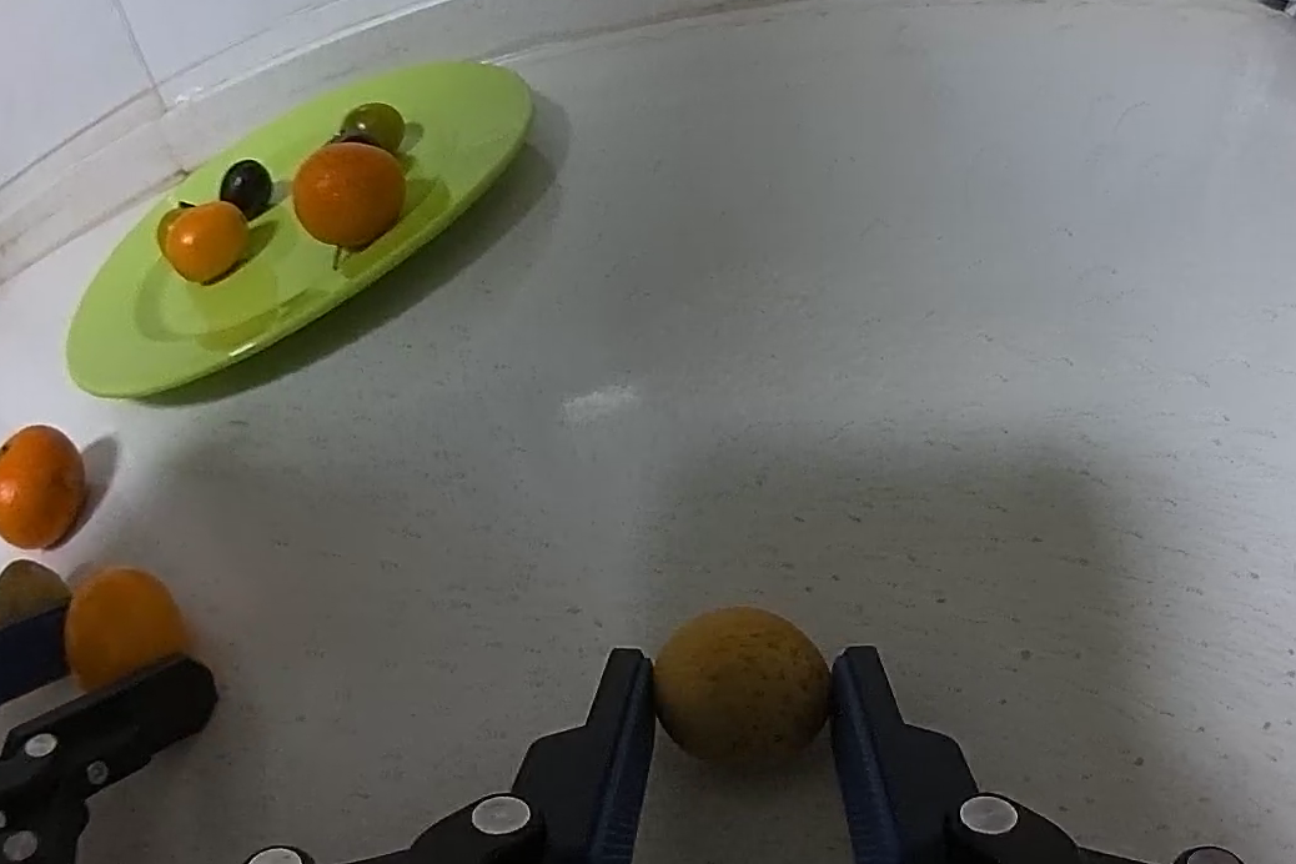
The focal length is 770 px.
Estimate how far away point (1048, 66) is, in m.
0.29
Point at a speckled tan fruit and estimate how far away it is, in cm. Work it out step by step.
Position in the image: (741, 683)
Opposite edges: (654, 684), (828, 684)
Span in the image = 828 − 654 = 174 px
Real span ≈ 2.5 cm
Distance from the camera = focal length × real span / span in the image = 770 × 2.5 / 174 = 11.1 cm
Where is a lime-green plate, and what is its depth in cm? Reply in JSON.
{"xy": [151, 328], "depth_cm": 22.8}
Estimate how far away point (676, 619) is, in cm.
14.3
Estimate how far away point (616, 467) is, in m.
0.17
